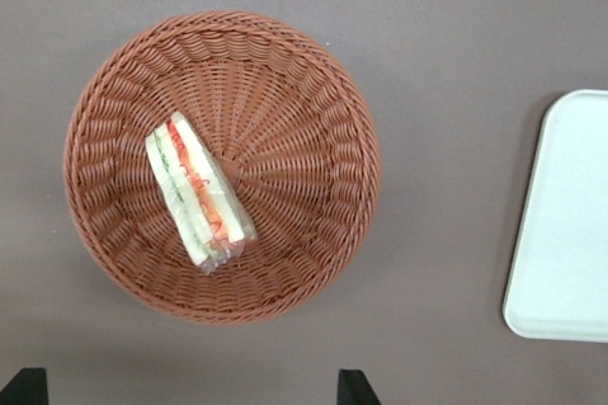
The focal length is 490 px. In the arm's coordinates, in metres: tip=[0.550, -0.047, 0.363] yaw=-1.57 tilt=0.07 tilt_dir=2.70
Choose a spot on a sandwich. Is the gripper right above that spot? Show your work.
Sandwich: pixel (199, 189)
Spot straight below the gripper: (225, 214)
Offset right in the image ≈ -0.023 m
Offset up in the image ≈ 0.018 m
Image right, in the arm's axes = (cos(yaw), sin(yaw)) = (cos(-1.57), sin(-1.57)) = (0.001, -1.000)
Image up, in the arm's axes = (-sin(yaw), cos(yaw)) = (1.000, 0.001)
Move = offset right * image right + offset up * image up = -0.023 * (0.001, -1.000) + 0.018 * (1.000, 0.001) = (0.018, 0.023) m
Goal = tip + move = (0.550, -0.047) + (0.018, 0.023) = (0.568, -0.024) m
Length of the move = sqrt(0.018^2 + 0.023^2) = 0.029 m
Lined up (within 0.02 m)? 0.029 >= 0.02, so no
